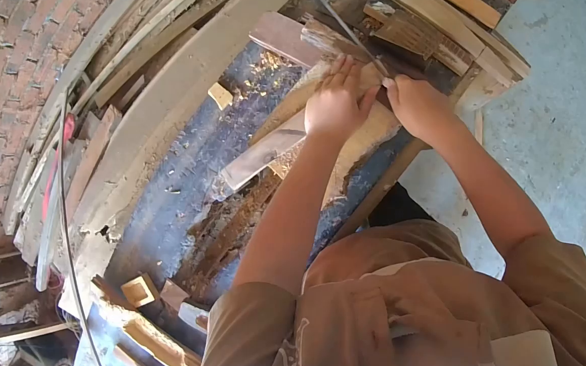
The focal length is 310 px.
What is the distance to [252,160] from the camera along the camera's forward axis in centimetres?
47.1

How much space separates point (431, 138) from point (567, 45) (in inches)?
63.58

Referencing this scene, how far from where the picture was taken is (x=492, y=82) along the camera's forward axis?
67.0 cm

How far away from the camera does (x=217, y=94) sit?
621 mm

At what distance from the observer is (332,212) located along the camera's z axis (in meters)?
0.613

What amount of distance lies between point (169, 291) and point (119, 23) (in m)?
1.085

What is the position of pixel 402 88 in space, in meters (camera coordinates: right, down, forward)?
(0.139, -0.123, 0.371)

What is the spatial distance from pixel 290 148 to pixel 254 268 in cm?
21.3

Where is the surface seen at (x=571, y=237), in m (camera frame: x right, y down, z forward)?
(1.453, 0.340, 1.146)

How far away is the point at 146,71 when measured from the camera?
3.607 feet

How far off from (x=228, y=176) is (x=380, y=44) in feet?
1.282

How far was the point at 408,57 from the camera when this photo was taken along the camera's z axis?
0.554 metres

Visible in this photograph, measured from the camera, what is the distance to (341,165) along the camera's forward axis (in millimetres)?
457

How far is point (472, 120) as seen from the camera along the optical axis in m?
1.170

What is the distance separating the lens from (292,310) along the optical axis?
29.6 centimetres

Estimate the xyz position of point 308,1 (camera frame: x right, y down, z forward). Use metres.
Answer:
(0.018, -0.387, 0.587)

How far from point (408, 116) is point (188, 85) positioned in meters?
0.804

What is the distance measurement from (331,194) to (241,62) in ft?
1.182
